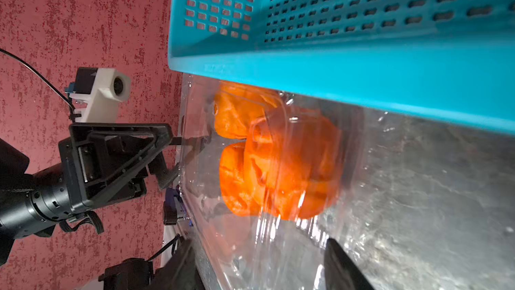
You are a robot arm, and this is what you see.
Aligning the TCP with the teal basket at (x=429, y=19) requires a shift to the right.
The distance from the camera to the teal basket is 13.3cm.
From the wrist cam's viewpoint, getting the tool on the teal basket means going up.
